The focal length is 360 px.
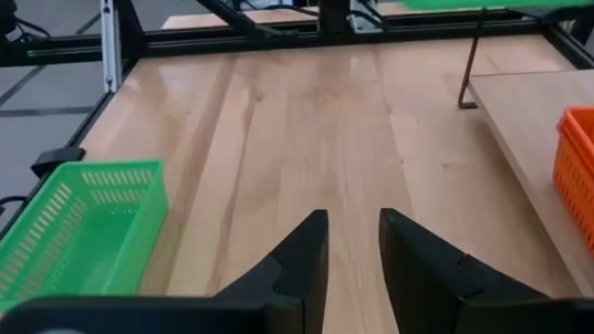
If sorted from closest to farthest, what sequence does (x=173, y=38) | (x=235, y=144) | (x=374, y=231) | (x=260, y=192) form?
(x=374, y=231) → (x=260, y=192) → (x=235, y=144) → (x=173, y=38)

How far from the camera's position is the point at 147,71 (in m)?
0.62

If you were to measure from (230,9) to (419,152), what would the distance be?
40.3cm

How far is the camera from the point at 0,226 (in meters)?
0.39

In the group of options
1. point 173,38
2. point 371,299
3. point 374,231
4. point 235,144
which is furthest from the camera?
point 173,38

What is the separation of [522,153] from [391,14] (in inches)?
16.65

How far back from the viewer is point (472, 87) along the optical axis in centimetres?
43.0

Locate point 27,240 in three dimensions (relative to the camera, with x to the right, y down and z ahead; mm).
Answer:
(-239, 65, 330)

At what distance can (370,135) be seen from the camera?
45.3 cm

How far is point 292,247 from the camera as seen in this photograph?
7.8 centimetres

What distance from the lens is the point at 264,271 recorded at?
2.64 inches

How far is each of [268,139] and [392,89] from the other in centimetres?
20.3

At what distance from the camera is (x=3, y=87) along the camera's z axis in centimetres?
246.3

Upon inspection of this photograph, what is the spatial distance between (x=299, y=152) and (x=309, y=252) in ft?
1.22

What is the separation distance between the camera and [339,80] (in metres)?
0.55

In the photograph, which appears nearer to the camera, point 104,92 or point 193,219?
point 193,219

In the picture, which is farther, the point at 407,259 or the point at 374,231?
the point at 374,231

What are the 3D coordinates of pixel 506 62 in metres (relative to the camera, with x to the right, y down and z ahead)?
(0.331, -0.166, 0.544)

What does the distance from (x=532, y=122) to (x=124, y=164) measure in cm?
43.2

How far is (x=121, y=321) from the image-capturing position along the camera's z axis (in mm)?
36

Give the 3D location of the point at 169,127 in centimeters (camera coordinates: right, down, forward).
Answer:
(-17.5, -5.4, 50.3)

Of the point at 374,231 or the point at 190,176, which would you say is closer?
the point at 374,231

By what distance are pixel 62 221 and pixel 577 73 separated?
61.5cm
